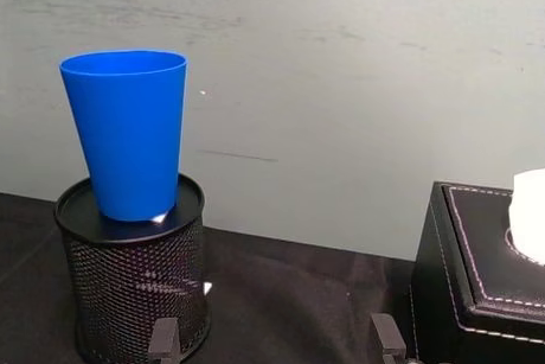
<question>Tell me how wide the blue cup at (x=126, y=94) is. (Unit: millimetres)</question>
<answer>49 millimetres.</answer>
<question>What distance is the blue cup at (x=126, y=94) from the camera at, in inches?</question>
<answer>8.3 inches.</answer>
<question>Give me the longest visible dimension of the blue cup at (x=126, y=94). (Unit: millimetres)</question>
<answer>93 millimetres.</answer>
